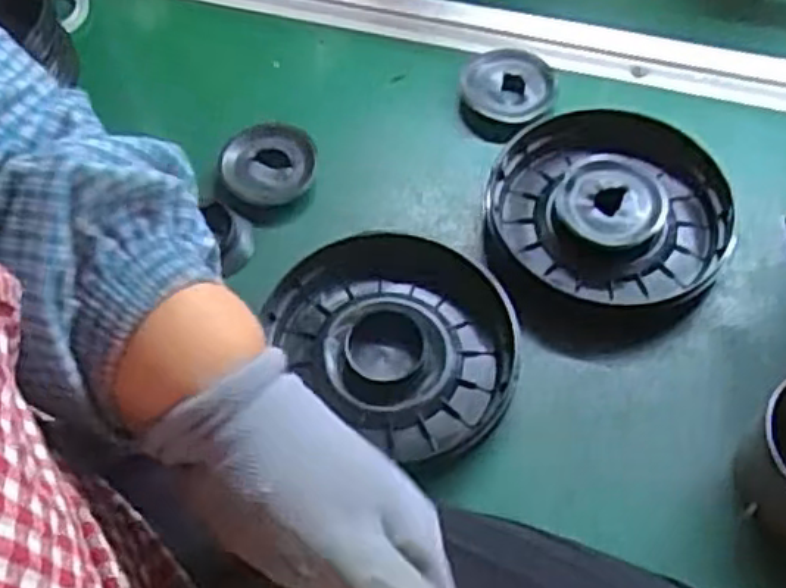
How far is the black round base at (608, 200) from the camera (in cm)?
54.5
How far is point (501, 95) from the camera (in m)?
0.586
